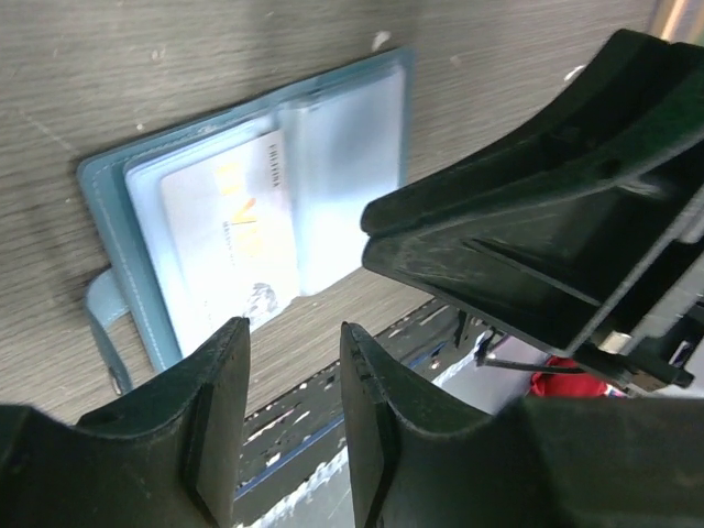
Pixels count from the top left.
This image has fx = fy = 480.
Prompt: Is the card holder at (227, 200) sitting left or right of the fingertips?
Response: left

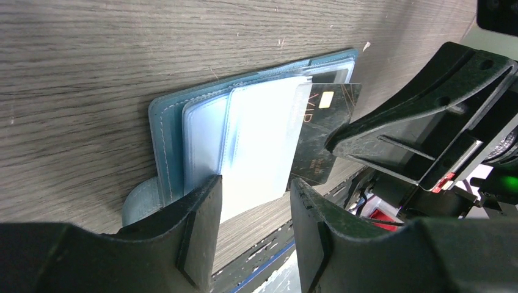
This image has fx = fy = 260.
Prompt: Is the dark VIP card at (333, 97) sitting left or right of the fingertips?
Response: right

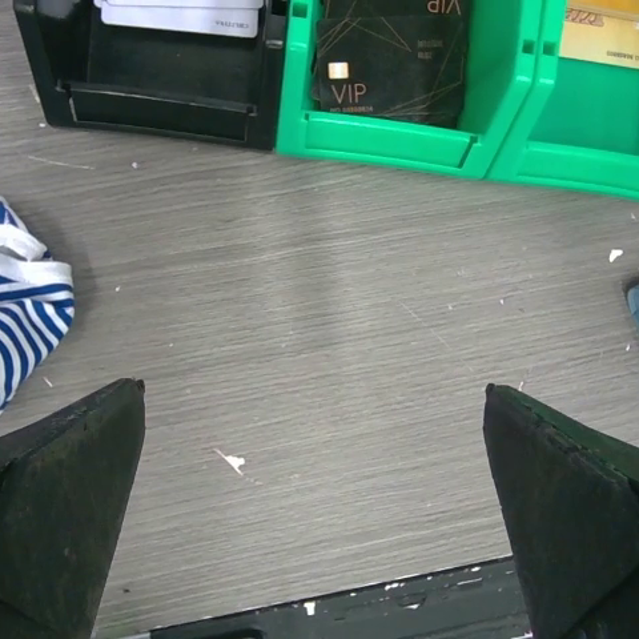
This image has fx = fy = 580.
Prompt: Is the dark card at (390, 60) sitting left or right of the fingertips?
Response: right

